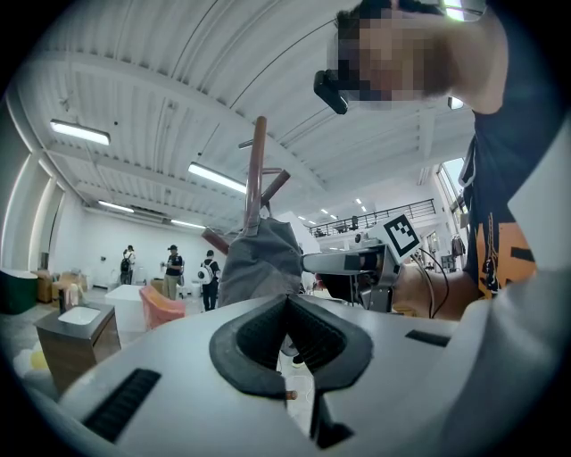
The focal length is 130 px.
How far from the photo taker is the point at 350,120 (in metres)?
1.350

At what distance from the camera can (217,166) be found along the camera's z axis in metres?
2.099

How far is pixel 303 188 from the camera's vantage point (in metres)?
2.925

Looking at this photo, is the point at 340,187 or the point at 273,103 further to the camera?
the point at 340,187

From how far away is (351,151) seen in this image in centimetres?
185.2

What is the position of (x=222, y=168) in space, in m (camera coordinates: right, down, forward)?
(-1.159, -1.045, 2.173)

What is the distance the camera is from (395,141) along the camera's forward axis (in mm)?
1518

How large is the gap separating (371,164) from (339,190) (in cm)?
78.9

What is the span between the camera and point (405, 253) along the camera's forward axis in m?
0.146

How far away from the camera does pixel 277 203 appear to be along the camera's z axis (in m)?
3.615

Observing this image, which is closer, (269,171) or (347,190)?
(269,171)

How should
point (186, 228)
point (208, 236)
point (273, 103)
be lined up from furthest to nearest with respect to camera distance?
point (186, 228) → point (273, 103) → point (208, 236)

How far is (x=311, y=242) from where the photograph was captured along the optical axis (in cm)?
623.9

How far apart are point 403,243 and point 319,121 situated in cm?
185.1

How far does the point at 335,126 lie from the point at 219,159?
1.808 m

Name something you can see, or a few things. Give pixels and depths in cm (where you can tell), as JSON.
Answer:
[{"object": "coat rack", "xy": [257, 170], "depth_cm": 29.1}, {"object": "cap", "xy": [260, 263]}]

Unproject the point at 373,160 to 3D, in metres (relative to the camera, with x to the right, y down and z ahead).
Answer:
(1.523, -1.165, 1.989)

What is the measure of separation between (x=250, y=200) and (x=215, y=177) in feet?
6.572
